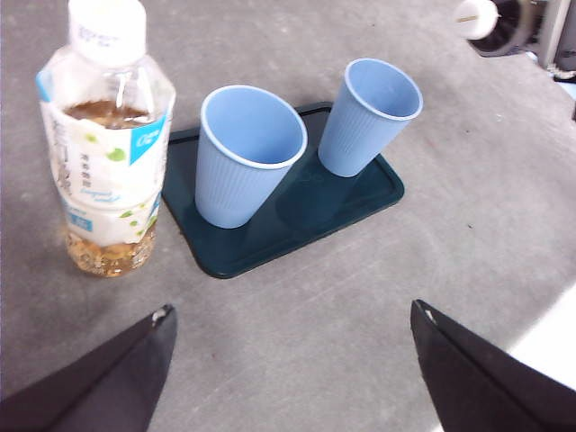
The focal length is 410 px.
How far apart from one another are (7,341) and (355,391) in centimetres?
25.8

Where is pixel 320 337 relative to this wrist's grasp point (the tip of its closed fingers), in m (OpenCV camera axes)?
(0.021, 0.075, 0.230)

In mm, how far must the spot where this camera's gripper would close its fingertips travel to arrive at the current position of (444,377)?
43

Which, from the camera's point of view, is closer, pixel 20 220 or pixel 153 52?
pixel 20 220

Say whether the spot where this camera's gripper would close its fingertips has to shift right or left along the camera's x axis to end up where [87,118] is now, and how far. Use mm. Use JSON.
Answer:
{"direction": "left", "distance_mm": 97}

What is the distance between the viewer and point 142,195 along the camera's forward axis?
0.800 ft

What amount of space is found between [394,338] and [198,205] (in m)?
0.217

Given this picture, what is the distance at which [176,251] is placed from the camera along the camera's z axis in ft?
1.144

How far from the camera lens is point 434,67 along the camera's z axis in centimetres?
67.3

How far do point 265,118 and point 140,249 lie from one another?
14.5 cm

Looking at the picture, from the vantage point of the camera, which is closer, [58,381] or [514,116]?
[58,381]

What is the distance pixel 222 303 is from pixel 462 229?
1.000ft

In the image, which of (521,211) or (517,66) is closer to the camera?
(521,211)

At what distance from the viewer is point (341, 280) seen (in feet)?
1.285

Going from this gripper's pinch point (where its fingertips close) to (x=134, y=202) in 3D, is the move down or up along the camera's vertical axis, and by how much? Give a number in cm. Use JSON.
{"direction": "up", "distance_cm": 3.8}

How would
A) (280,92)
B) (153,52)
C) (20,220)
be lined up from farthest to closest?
(280,92) → (153,52) → (20,220)

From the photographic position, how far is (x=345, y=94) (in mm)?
383

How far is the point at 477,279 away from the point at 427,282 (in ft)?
0.226

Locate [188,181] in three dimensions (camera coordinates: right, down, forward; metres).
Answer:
(-0.100, -0.034, 0.386)

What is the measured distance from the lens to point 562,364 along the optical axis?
0.431 meters

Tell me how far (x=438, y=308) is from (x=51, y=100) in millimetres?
372

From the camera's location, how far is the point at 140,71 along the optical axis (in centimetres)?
19.7

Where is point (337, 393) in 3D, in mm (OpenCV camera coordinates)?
(34, 144, 333)

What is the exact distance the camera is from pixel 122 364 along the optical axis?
0.091m

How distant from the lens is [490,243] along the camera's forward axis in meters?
0.493

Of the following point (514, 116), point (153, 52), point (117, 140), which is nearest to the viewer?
point (117, 140)

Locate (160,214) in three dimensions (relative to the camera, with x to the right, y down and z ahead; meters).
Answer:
(-0.119, -0.002, 0.363)
